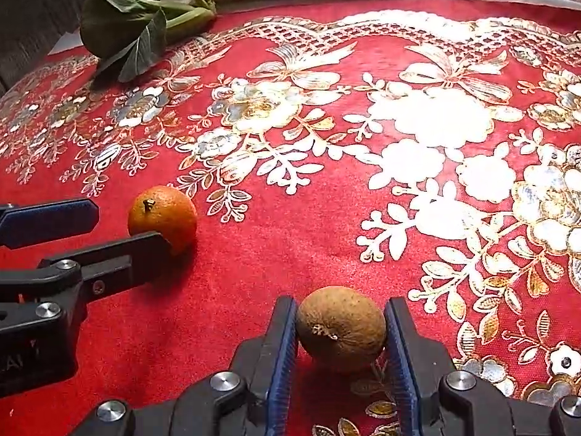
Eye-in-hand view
- How wide must the gripper open to fit around the round brown fruit at (338, 324)?
1: 1.7 centimetres 2: 4.6 centimetres 3: 2.8 centimetres
- 3
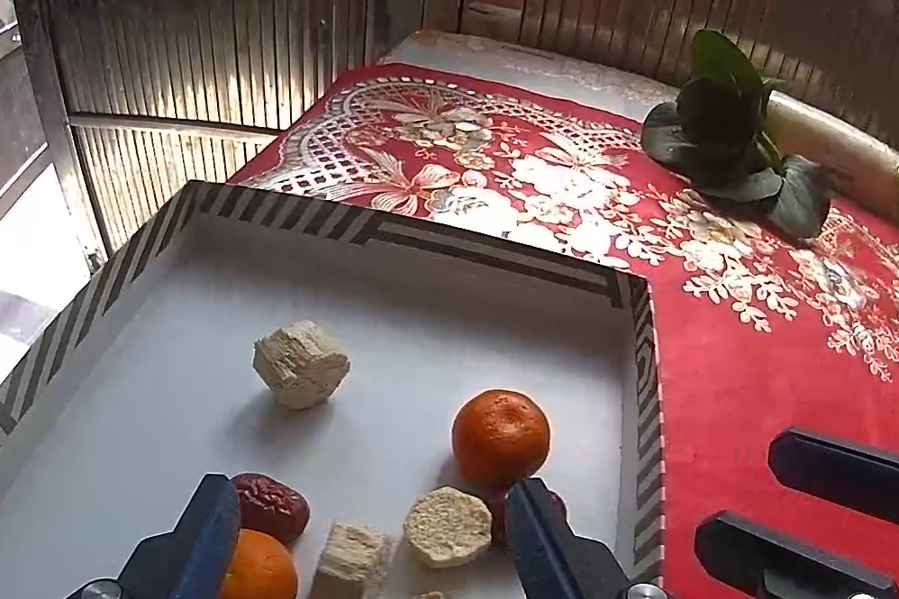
- How wide must the gripper open to fit around the small orange fruit at (500, 429)?
1: 2.1 centimetres 2: 3.3 centimetres
- 2
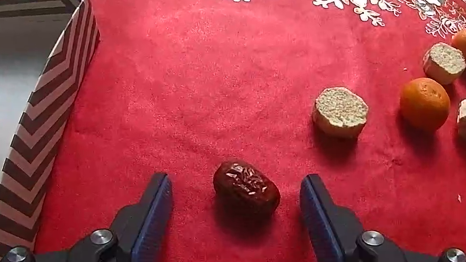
- How wide must the gripper open to fit around the wrinkled red date at (240, 183)?
1: 3.6 centimetres 2: 1.8 centimetres
- 2
